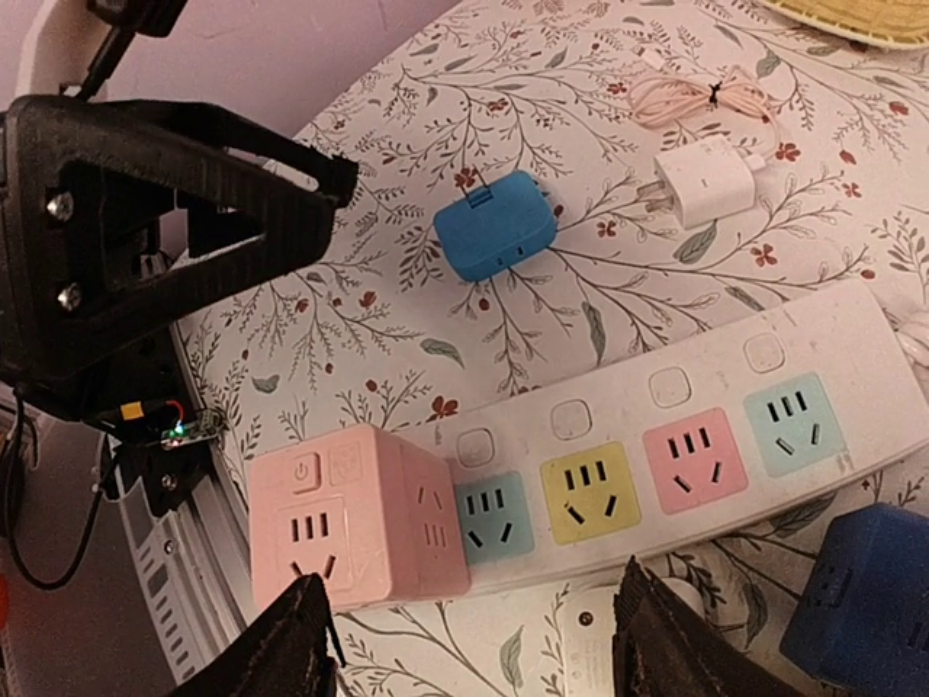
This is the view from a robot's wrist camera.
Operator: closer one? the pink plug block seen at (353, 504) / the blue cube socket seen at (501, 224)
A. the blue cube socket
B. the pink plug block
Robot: B. the pink plug block
